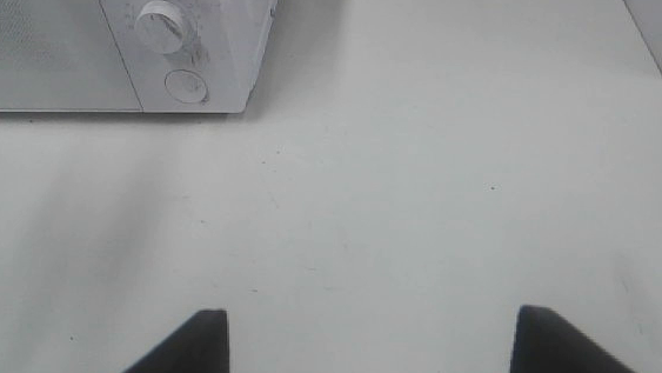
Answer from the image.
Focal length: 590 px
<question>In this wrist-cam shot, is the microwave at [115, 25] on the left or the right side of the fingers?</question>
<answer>left</answer>
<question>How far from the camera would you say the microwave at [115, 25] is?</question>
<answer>18.5in</answer>
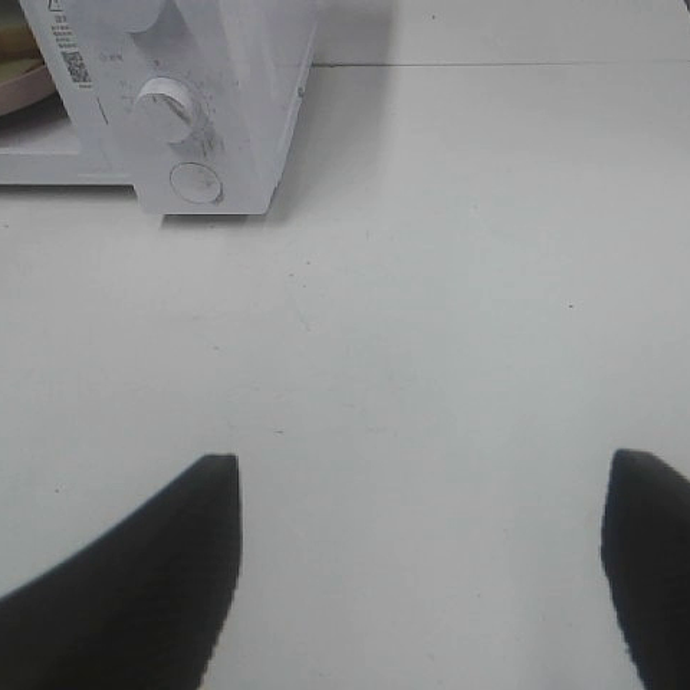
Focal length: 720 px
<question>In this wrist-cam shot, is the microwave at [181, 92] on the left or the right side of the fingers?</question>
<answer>left</answer>
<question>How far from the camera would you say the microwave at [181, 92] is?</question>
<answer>17.8in</answer>
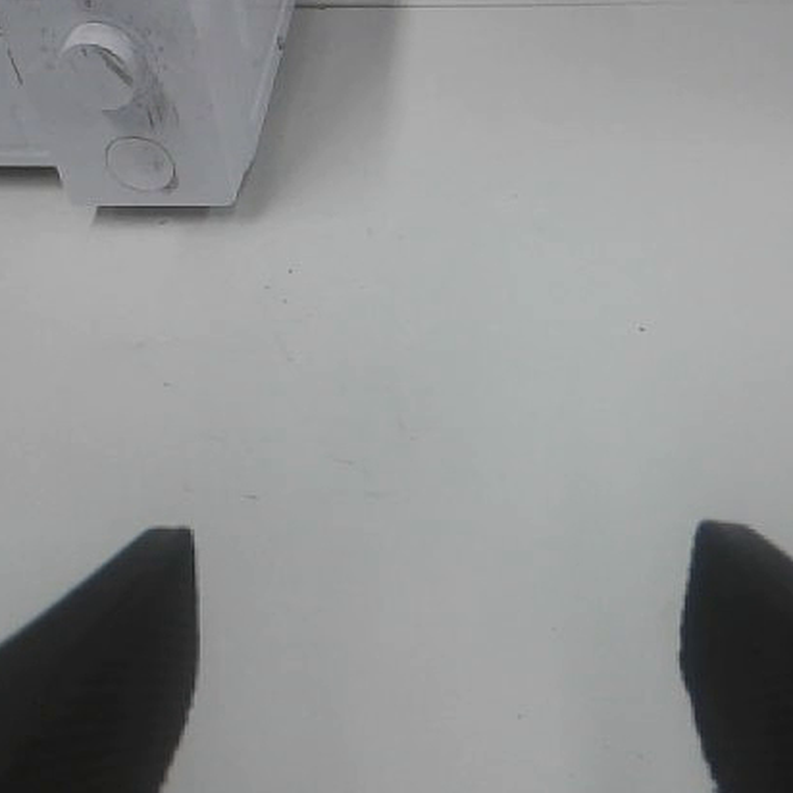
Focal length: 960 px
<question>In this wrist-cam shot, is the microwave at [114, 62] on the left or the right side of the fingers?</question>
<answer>left</answer>
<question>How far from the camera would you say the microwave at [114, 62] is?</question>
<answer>17.7in</answer>
